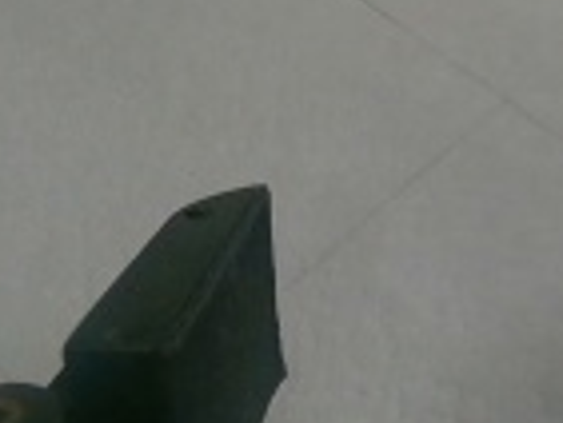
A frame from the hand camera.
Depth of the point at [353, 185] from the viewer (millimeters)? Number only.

154

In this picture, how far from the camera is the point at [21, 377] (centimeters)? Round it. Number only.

15

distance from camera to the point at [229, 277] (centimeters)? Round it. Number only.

8

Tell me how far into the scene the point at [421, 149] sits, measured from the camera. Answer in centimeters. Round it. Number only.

16

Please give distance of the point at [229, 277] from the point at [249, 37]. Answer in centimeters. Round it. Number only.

10

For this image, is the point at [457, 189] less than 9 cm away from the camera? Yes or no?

No

